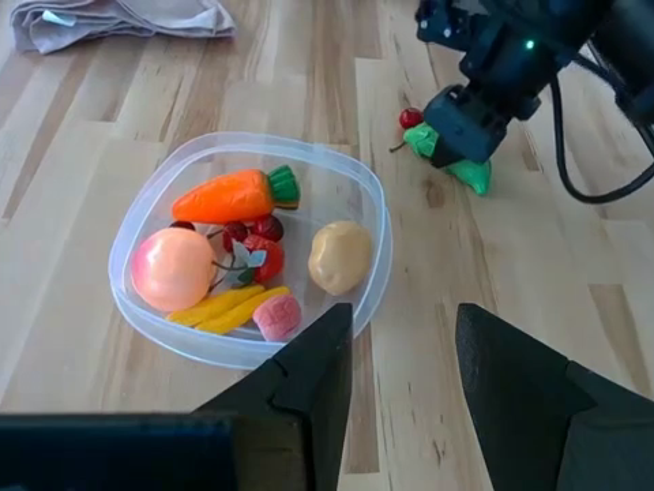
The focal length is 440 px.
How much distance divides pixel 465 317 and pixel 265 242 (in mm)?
234

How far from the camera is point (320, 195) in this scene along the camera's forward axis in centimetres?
38.2

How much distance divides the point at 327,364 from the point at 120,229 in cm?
32.4

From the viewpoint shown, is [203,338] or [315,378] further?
[203,338]

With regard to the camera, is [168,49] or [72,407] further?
[168,49]

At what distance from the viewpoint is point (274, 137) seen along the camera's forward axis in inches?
16.71

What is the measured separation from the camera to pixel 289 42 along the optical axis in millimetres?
520

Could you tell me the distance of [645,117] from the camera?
0.809 feet

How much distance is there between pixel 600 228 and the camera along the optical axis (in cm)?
38.0

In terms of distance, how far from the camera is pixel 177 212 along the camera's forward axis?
13.02 inches

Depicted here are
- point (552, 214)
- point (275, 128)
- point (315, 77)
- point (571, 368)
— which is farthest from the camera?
point (315, 77)

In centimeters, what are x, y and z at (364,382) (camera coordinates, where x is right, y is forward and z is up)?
(2.5, 29.2, -9.1)

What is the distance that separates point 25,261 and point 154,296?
117 millimetres

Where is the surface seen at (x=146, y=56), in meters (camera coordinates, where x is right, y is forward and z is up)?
(-0.188, 0.485, 0.198)

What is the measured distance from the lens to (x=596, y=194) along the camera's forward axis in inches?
15.97

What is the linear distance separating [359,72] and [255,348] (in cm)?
34.4

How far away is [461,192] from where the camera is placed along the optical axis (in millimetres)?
398

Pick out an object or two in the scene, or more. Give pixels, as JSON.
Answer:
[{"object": "clear round tupperware", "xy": [341, 184]}]
